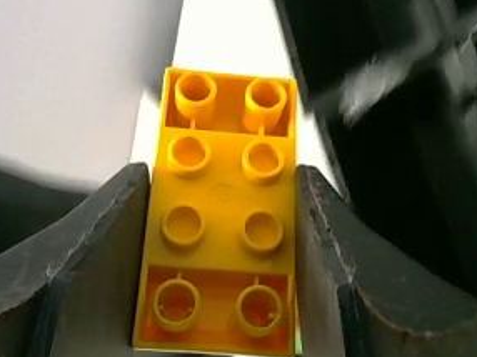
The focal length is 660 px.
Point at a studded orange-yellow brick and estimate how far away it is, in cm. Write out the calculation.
Position in the image: (220, 182)
Opposite edges: (215, 352), (231, 74)
Span in the image = sqrt((231 - 215)**2 + (352 - 74)**2) = 278 px
Real span ~ 6.1 cm
Depth = focal length * real span / span in the image = 660 * 6.1 / 278 = 14.5 cm
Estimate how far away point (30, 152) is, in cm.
74.4
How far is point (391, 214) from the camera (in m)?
0.42
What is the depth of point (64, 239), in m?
0.10
